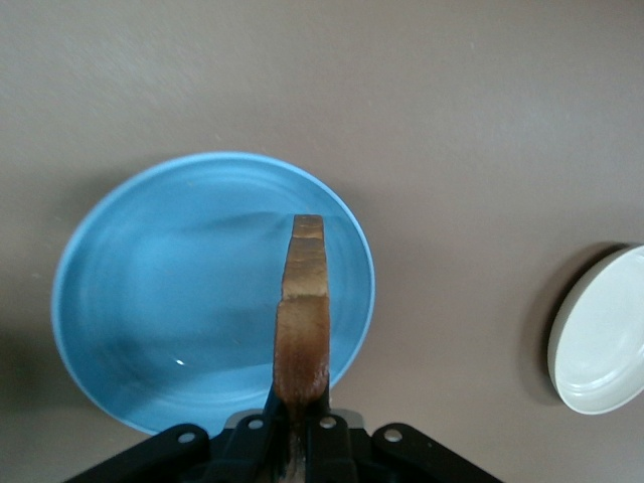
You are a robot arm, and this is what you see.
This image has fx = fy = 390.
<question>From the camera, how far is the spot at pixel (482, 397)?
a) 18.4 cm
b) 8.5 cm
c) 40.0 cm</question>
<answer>c</answer>
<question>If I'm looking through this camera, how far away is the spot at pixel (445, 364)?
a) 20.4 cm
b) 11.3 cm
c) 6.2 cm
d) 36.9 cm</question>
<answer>d</answer>
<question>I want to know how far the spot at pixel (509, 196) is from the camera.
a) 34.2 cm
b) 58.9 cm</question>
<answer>a</answer>
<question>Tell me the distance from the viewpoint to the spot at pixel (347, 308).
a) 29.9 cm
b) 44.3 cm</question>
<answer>a</answer>
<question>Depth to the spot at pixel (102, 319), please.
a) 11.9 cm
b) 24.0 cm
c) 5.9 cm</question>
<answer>b</answer>
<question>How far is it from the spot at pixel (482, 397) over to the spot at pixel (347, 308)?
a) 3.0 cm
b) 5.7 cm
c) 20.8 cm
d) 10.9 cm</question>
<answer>c</answer>
